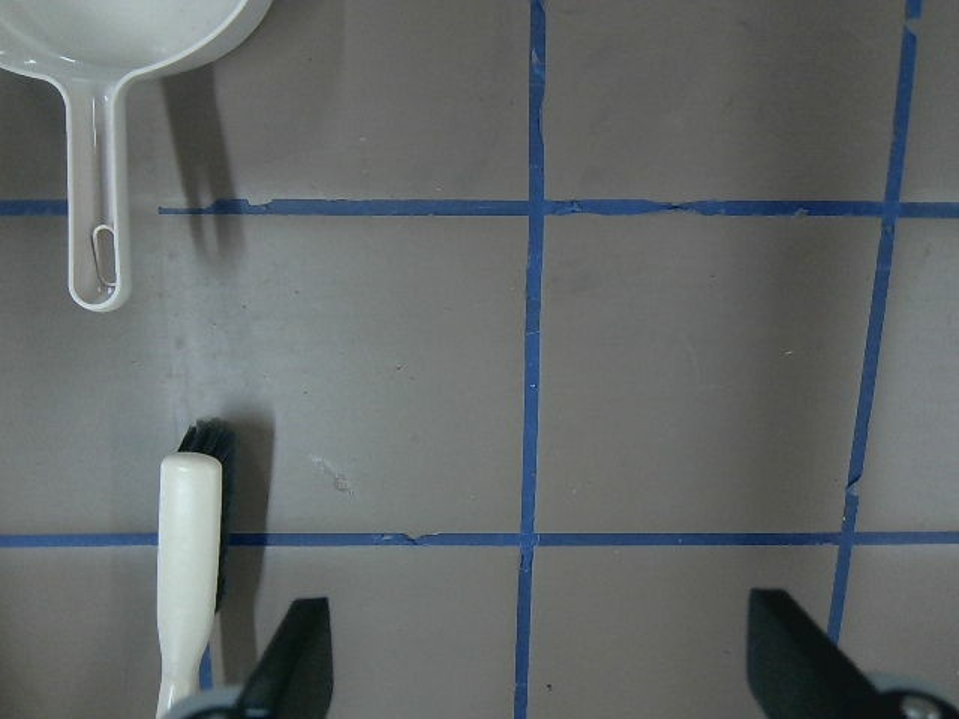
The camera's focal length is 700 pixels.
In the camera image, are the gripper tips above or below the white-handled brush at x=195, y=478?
below
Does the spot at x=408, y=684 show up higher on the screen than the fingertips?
no
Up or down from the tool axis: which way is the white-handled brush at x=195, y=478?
down
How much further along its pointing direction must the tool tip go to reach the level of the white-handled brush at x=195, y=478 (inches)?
11.1 inches
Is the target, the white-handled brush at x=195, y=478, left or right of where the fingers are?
left
